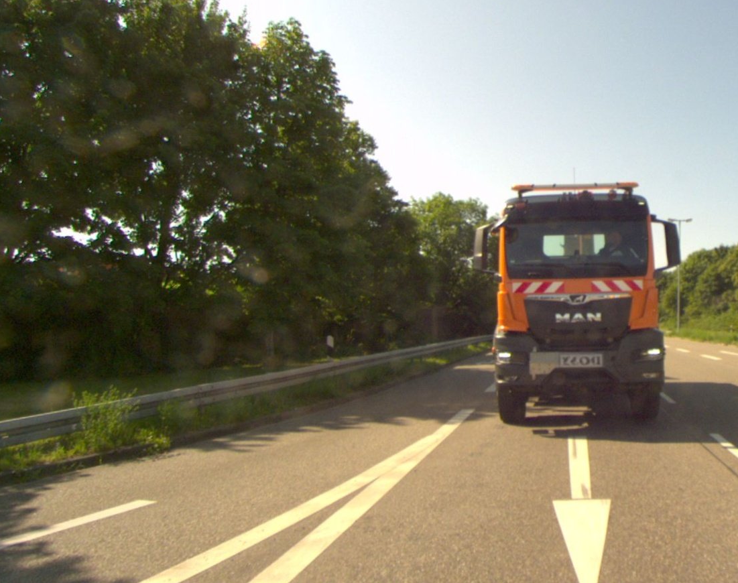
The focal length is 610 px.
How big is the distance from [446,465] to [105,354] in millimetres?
15570

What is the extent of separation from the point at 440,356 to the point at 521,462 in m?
19.1

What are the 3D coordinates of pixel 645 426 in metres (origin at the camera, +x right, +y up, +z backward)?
(4.24, -2.08, -8.61)

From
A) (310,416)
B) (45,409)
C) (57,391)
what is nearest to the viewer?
(310,416)

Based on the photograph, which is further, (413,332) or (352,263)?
(413,332)

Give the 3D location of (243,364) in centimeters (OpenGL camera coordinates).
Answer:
(-413, -272, -2464)

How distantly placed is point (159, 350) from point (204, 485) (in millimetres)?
16488

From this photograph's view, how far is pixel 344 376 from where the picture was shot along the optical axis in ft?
47.9

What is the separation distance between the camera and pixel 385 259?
29.4 meters

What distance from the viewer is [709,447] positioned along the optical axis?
6.80 m

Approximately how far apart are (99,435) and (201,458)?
120cm

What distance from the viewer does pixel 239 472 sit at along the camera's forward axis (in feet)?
26.6

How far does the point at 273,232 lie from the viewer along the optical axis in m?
20.2

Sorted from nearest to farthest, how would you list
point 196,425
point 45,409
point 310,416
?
1. point 196,425
2. point 310,416
3. point 45,409

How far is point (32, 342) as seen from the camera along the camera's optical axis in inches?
843

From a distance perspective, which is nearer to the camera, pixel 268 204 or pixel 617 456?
pixel 617 456

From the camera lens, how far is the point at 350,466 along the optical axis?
7.70 m

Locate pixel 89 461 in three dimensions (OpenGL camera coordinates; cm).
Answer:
(-317, -210, -873)

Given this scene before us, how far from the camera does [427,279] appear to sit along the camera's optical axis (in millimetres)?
29619

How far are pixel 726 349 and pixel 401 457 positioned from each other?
81.6 feet

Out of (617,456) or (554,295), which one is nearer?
(617,456)

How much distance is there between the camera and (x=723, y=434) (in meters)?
7.51

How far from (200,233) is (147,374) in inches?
184
